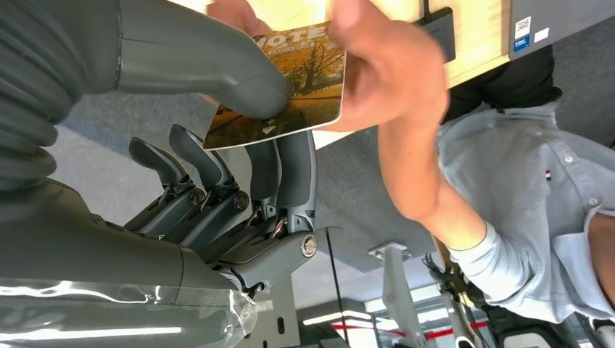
1. What's the depth to point x=546, y=289? Answer in centimetres. Leave out the unit.
51.7
